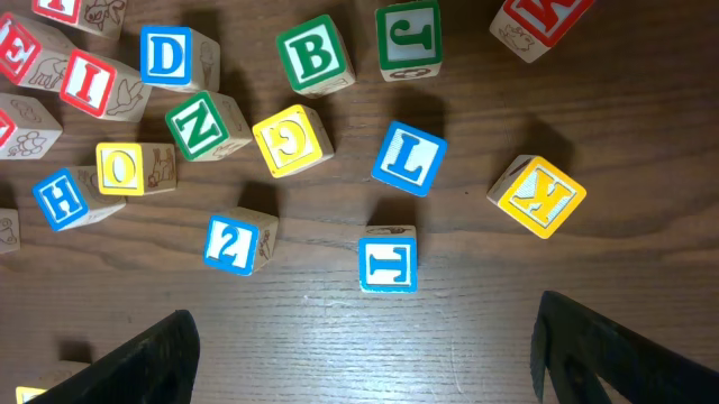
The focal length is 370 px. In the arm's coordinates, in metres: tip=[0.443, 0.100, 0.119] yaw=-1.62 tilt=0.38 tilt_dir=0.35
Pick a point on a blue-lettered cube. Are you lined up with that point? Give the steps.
Blue-lettered cube: pixel (410, 157)
Where the gripper would land: (385, 253)
Gap right in the image: about 0.013 m
Gap up in the image: about 0.050 m
Image right, in the arm's axes = (cos(yaw), sin(yaw)) = (cos(-1.62), sin(-1.62)) = (-0.049, -0.999)
Image up, in the arm's axes = (-sin(yaw), cos(yaw)) = (0.999, -0.049)
Move = gap right * image right + gap up * image up = 0.013 * (-0.049, -0.999) + 0.050 * (0.999, -0.049) = (0.049, -0.015) m
Goal = tip + move = (0.443, 0.100) + (0.049, -0.015) = (0.492, 0.085) m
Distance to move = sqrt(0.049^2 + (-0.015)^2) = 0.051 m
Lined up (within 0.02 m)? 0.051 >= 0.02, so no
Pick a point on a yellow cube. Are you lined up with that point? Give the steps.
Yellow cube: pixel (290, 134)
Where the gripper would land: (385, 253)
Gap right in the image: about -0.049 m
Gap up in the image: about 0.062 m
Image right, in the arm's axes = (cos(yaw), sin(yaw)) = (cos(-1.62), sin(-1.62)) = (-0.049, -0.999)
Image up, in the arm's axes = (-sin(yaw), cos(yaw)) = (0.999, -0.049)
Move = gap right * image right + gap up * image up = -0.049 * (-0.049, -0.999) + 0.062 * (0.999, -0.049) = (0.064, 0.046) m
Goal = tip + move = (0.443, 0.100) + (0.064, 0.046) = (0.507, 0.146) m
Distance to move = sqrt(0.064^2 + 0.046^2) = 0.079 m
Lined up (within 0.02 m)? 0.079 >= 0.02, so no
